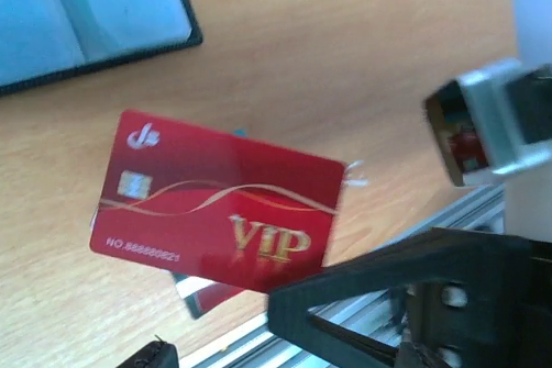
> Width across the red card at <200, 201>, please. Measure in cm. Roughly is fine. Reply in plain English.
Probably around 5 cm.
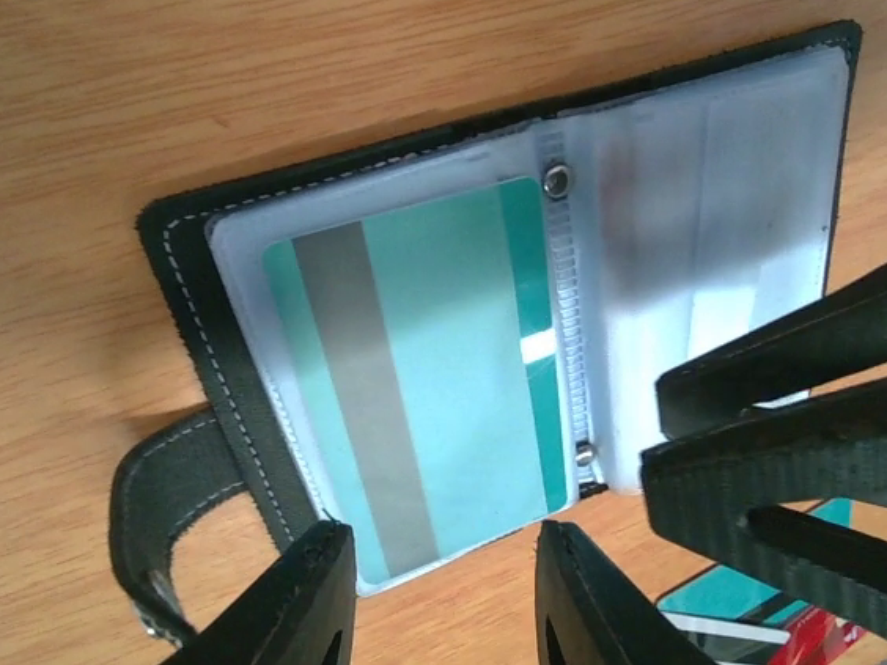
> Width across the teal credit card at <412, 308>, please. Measure in cm. Roughly is fine. Reply in plain English.
Probably around 6 cm.
